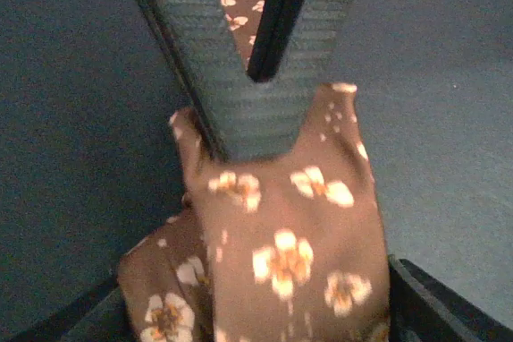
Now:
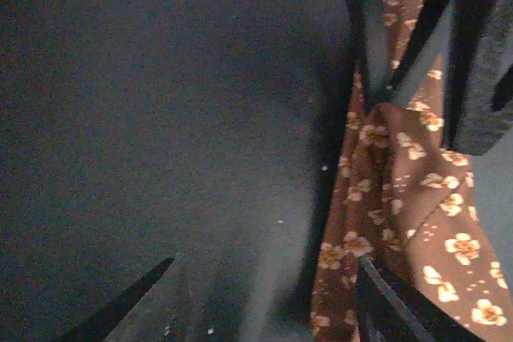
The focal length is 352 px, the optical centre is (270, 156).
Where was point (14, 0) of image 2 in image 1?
out of view
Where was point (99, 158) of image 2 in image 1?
out of view
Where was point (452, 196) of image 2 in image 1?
moved
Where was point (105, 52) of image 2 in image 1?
out of view
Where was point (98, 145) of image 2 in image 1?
out of view
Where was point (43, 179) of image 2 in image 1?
out of view
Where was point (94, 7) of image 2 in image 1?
out of view
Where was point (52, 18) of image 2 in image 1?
out of view
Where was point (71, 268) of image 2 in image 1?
out of view
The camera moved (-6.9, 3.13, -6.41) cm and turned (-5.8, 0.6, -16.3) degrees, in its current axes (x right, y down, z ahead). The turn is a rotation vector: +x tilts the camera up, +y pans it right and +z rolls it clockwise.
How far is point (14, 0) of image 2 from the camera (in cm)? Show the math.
Match in image 1: out of view, so can't triangulate
Depth by eye ≈ 14.7 cm
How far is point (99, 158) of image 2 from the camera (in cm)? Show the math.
Match in image 1: out of view, so can't triangulate
Depth by eye ≈ 13.5 cm
